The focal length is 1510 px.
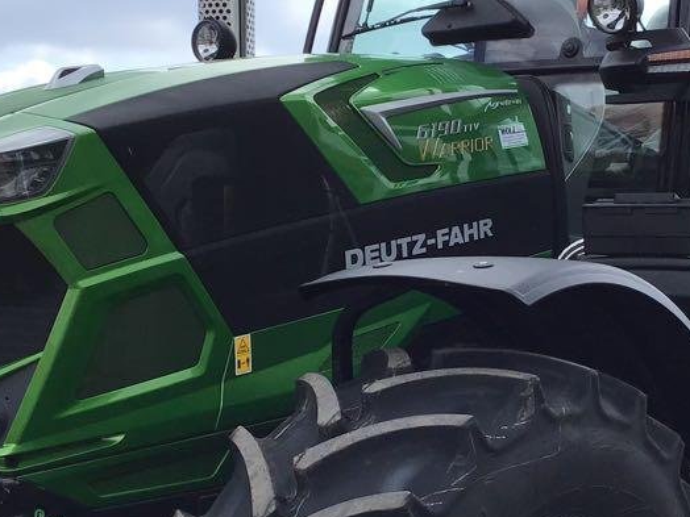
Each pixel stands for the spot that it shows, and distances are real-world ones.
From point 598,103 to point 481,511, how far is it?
1.54 metres

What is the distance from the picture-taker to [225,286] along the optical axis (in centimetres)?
304

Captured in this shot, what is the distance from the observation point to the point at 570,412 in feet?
8.91

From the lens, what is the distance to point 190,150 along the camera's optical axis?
9.89ft

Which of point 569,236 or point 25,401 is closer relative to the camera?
point 25,401

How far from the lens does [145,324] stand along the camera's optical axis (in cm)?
296

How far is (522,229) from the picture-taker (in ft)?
11.9

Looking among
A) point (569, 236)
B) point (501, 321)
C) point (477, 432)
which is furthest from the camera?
point (569, 236)

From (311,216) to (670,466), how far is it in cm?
90

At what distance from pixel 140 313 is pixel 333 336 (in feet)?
1.30

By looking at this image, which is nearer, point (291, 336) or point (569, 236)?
point (291, 336)

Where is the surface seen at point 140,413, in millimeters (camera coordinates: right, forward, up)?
(-395, 2944, -302)

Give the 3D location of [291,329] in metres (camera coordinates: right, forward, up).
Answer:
(-0.11, 3.16, -0.15)

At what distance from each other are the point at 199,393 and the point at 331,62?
824 millimetres

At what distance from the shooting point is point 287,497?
2.47 m

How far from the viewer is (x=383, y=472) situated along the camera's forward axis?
8.17 feet

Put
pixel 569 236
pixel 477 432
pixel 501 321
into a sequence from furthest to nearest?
pixel 569 236 > pixel 501 321 > pixel 477 432

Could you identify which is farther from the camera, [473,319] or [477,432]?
[473,319]

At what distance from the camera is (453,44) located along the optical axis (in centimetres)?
385

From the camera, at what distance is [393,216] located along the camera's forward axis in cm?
331

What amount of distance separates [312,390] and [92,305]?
485 millimetres

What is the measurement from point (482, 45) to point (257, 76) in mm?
852

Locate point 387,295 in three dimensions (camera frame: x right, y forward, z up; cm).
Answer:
(9, 303, -7)
